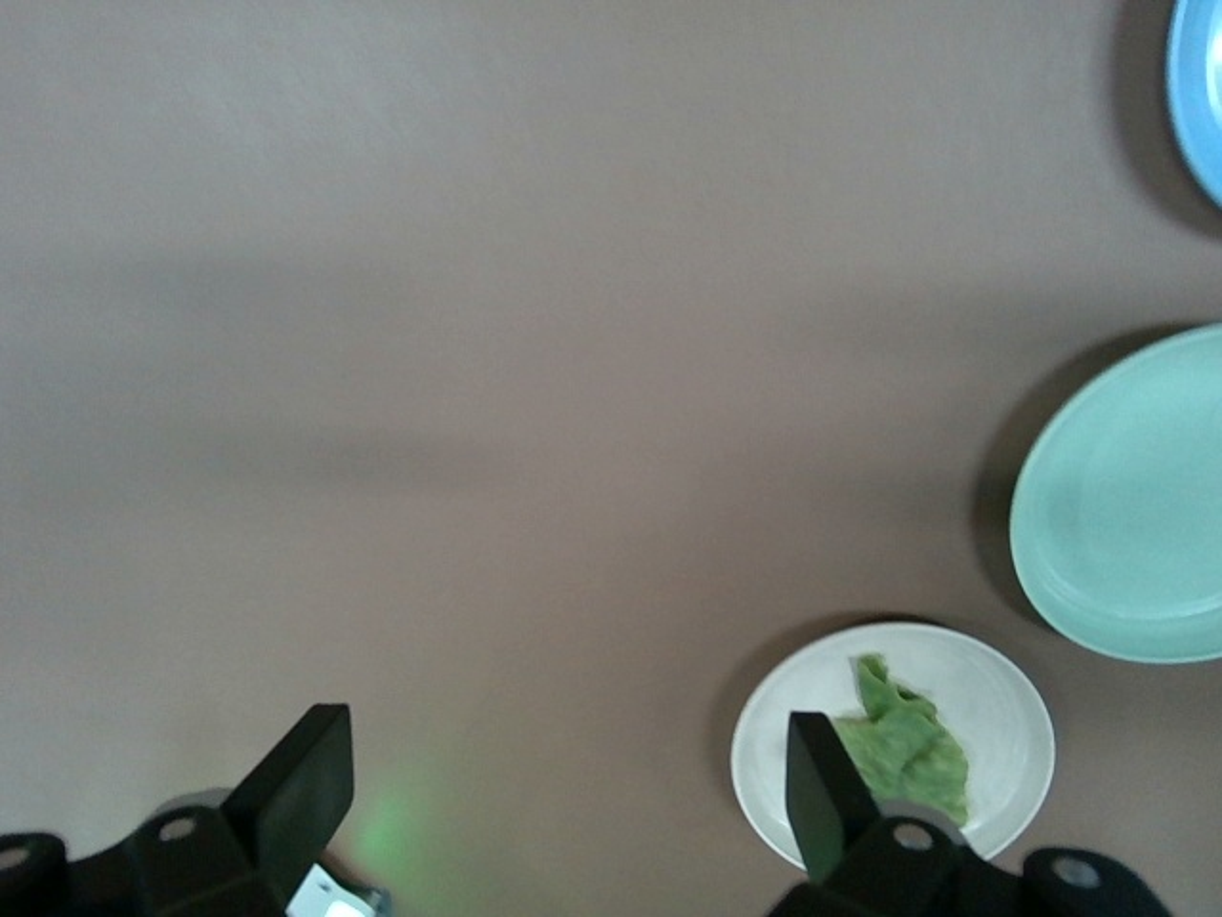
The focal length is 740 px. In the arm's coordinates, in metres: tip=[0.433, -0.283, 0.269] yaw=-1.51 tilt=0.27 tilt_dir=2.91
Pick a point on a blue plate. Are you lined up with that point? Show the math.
Blue plate: at (1117, 491)
Going straight down, the gripper lands at: (635, 413)
Error right in the picture ~ 0.268 m
Error up in the picture ~ -0.041 m
Picture right, in the arm's axes = (cos(yaw), sin(yaw)) = (cos(-1.51), sin(-1.51)) = (0.061, -0.998)
Picture up, in the arm's axes = (-sin(yaw), cos(yaw)) = (0.998, 0.061)
Move = error right * picture right + error up * picture up = 0.268 * (0.061, -0.998) + (-0.041) * (0.998, 0.061) = (-0.025, -0.270) m
New position = tip + move = (0.433, -0.283) + (-0.025, -0.270) = (0.408, -0.553) m
Distance to move = sqrt((-0.025)**2 + (-0.270)**2) = 0.271 m
Lined up (within 0.02 m)? 0.271 >= 0.02, so no
